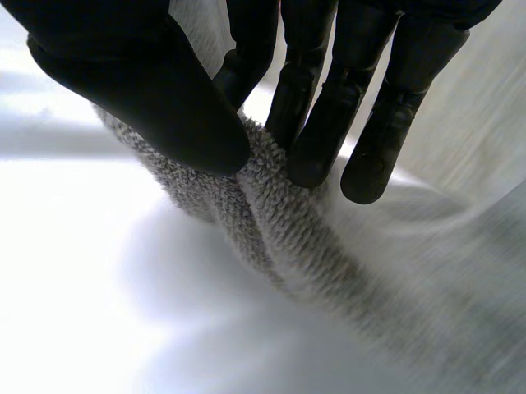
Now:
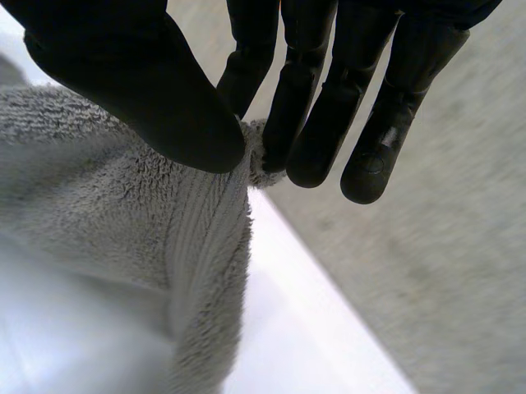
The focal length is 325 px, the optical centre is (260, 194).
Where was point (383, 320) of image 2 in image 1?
out of view
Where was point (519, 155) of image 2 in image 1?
out of view
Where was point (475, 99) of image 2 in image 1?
out of view
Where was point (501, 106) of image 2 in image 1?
out of view
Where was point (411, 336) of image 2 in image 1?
out of view
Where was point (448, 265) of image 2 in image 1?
out of view
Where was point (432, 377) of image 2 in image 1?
out of view
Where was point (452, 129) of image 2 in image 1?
out of view
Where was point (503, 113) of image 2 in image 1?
out of view
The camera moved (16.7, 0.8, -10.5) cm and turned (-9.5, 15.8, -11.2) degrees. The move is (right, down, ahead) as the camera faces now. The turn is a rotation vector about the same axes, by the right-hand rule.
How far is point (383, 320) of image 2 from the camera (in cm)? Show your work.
In image 1: out of view, so can't triangulate
Estimated depth ≈ 65.3 cm
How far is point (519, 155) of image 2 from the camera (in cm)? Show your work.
In image 1: out of view, so can't triangulate
Estimated depth ≈ 50.4 cm
